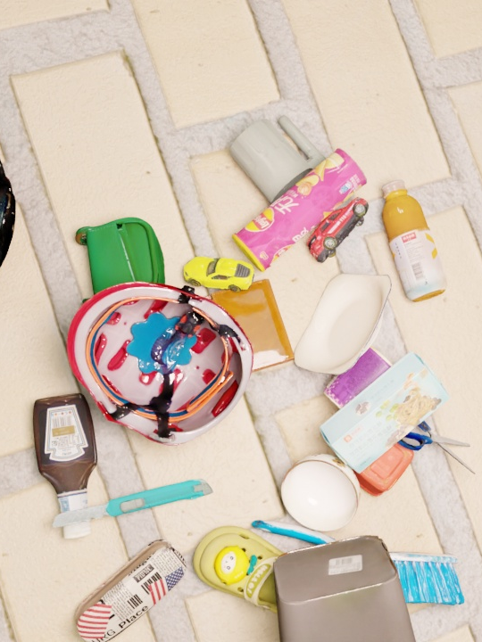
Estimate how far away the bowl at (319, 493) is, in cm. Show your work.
Opposite edges: (280, 491), (358, 491)
Real size ≈ 11.3 cm
Apparent size = 358 − 280 = 78 px
Focal length ≈ 820 px
Depth = focal length × real size / apparent size = 820 × 11.3 / 78 = 118.8 cm
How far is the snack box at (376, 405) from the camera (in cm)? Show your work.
Opposite edges: (334, 454), (433, 372)
Real size ≈ 17.9 cm
Apparent size = √((433 − 334)² + (454 − 372)²) = 129 px
Depth = focal length × real size / apparent size = 820 × 17.9 / 129 = 113.8 cm
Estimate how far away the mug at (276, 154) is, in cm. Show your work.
Opposite edges: (249, 124), (296, 181)
Real size ≈ 11.4 cm
Apparent size = √((296 − 249)² + (181 − 124)²) = 74 px
Depth = focal length × real size / apparent size = 820 × 11.4 / 74 = 126.3 cm
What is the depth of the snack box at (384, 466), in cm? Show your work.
Opposite edges: (363, 489), (413, 451)
Real size ≈ 9.3 cm
Apparent size = √((413 − 363)² + (489 − 451)²) = 63 px
Depth = focal length × real size / apparent size = 820 × 9.3 / 63 = 121.0 cm
